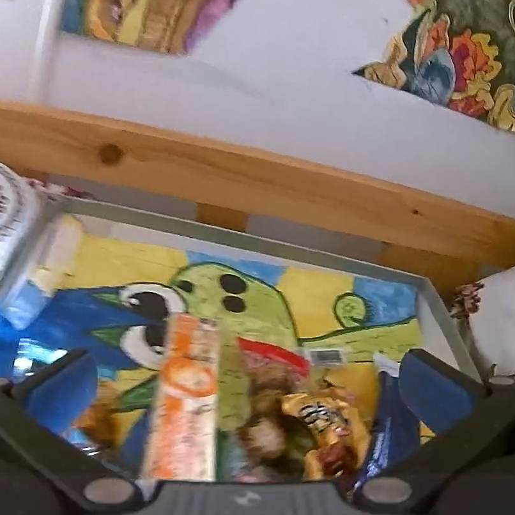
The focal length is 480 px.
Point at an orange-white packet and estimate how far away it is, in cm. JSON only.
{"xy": [184, 402], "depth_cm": 25.5}
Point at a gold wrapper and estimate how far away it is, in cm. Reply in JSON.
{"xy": [325, 424], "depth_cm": 27.0}
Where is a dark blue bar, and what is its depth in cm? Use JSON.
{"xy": [389, 427], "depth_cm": 27.5}
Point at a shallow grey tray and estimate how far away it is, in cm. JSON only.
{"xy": [443, 319], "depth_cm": 39.7}
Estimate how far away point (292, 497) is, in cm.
6.0
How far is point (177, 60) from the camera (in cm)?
42.4
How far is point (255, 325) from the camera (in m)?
0.369
